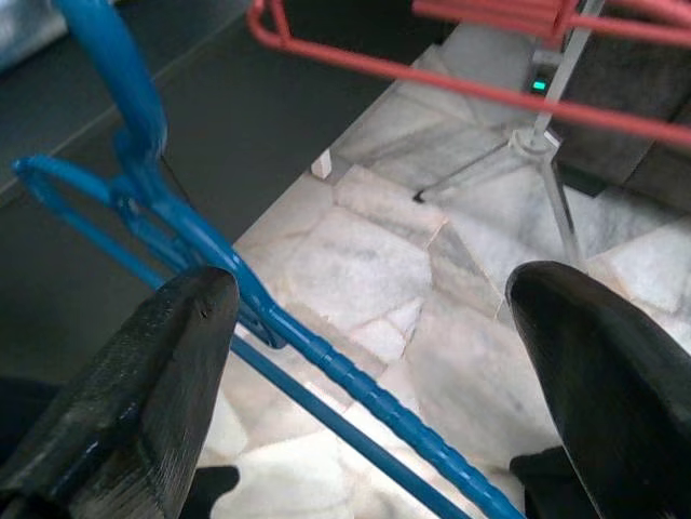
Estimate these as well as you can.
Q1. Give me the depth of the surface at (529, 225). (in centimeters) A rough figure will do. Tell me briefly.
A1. From where the picture was taken, the surface at (529, 225) is about 100 cm away.

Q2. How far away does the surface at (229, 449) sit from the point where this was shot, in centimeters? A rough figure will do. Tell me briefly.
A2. The range from the camera to the surface at (229, 449) is 81 cm.

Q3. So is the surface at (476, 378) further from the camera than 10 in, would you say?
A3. Yes.

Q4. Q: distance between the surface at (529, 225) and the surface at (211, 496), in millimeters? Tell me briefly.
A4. The 3D distance between the surface at (529, 225) and the surface at (211, 496) comes to 840 mm.

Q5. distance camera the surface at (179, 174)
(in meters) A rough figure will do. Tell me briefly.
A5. The distance between the lens and the surface at (179, 174) is 0.58 m.

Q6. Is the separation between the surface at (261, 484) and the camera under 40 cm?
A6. No.

